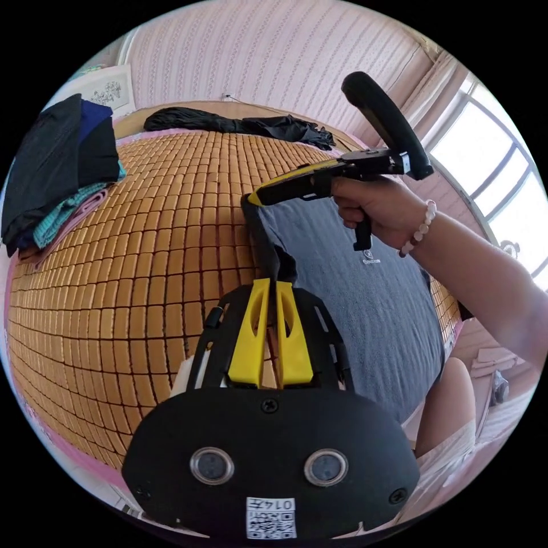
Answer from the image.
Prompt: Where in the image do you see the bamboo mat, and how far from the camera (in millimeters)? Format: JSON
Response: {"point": [142, 257], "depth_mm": 171}

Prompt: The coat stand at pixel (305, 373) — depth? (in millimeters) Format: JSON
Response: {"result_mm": null}

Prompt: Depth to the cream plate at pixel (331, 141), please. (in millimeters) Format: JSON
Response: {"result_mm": null}

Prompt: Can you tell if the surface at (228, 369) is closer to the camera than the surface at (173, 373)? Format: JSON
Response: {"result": true}

